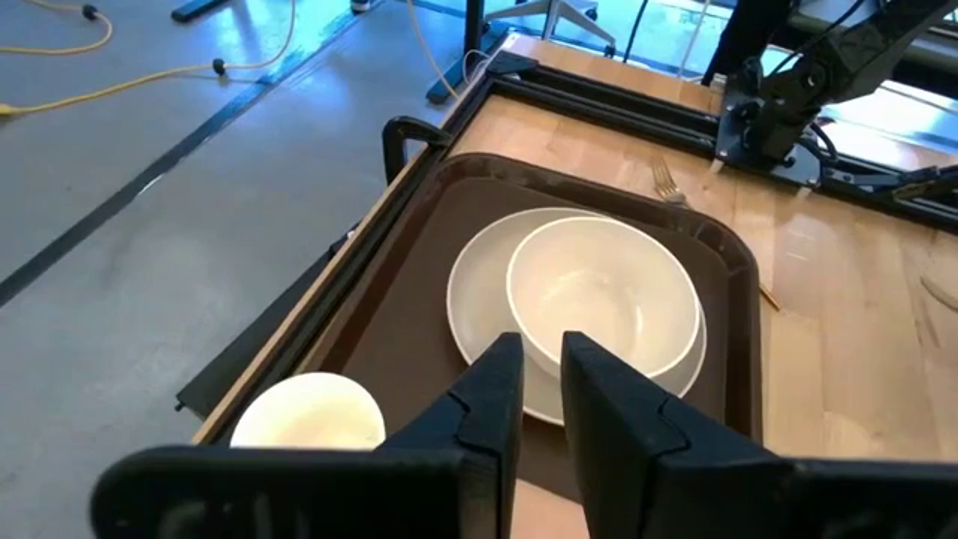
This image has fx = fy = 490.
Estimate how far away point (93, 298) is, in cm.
136.6
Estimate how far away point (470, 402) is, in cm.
7.2
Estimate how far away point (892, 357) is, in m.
0.458
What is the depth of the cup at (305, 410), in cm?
28.7
